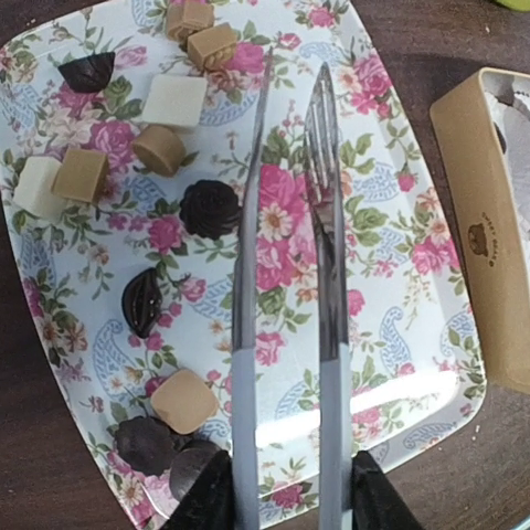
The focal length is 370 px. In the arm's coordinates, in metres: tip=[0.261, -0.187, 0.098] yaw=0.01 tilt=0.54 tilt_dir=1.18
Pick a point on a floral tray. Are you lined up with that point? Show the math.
Floral tray: pixel (412, 325)
Where the gripper would land: (292, 467)
Error right in the picture ≈ 0.089 m
Error up in the picture ≈ 0.033 m
Picture right, in the arm's axes = (cos(yaw), sin(yaw)) = (cos(0.01), sin(0.01)) = (1.000, 0.010)
Picture up, in the arm's axes = (-sin(yaw), cos(yaw)) = (-0.010, 1.000)
Move = error right × picture right + error up × picture up = 0.089 × (1.000, 0.010) + 0.033 × (-0.010, 1.000) = (0.089, 0.034) m
New position = tip + move = (0.261, -0.187) + (0.089, 0.034) = (0.350, -0.153) m
Length of the move = √(0.089² + 0.034²) = 0.095 m
Lined up (within 0.02 m)? 0.095 ≥ 0.02, so no
